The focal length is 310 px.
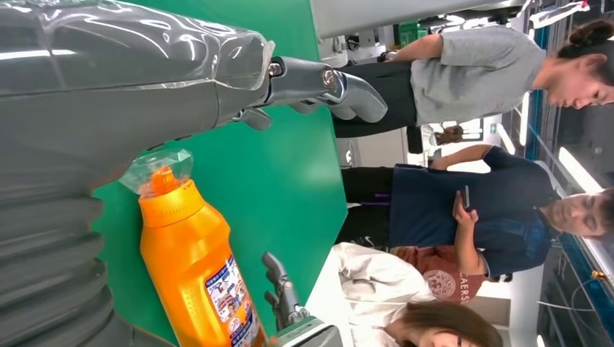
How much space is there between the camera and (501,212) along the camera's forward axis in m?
1.10

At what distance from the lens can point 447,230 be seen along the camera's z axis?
3.765 feet

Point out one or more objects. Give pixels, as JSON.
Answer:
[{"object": "clear cap", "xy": [156, 171]}]
